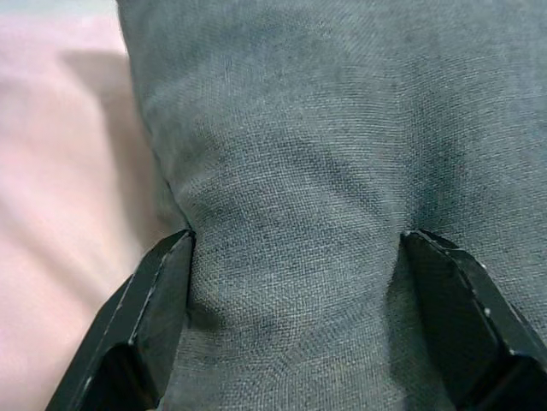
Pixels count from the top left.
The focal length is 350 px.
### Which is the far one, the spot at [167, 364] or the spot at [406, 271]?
That would be the spot at [406, 271].

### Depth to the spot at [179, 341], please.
That's 9.4 centimetres.

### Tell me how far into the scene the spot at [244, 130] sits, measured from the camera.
9.4 centimetres, roughly.

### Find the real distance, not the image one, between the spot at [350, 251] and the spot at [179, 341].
roughly 5.2 centimetres

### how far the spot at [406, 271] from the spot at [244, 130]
It comes to 6.1 centimetres.

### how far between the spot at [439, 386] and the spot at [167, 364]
Just about 6.9 centimetres.

